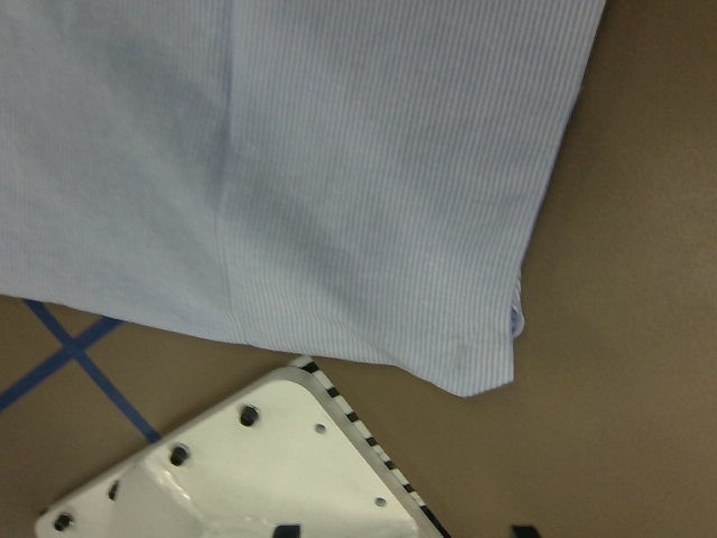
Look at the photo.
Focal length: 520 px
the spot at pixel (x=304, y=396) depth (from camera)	301 mm
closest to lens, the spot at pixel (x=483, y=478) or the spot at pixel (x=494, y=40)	the spot at pixel (x=494, y=40)
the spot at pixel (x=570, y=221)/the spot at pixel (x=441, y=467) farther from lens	the spot at pixel (x=441, y=467)
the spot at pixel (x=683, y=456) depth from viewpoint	280 mm
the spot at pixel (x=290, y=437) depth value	314 mm
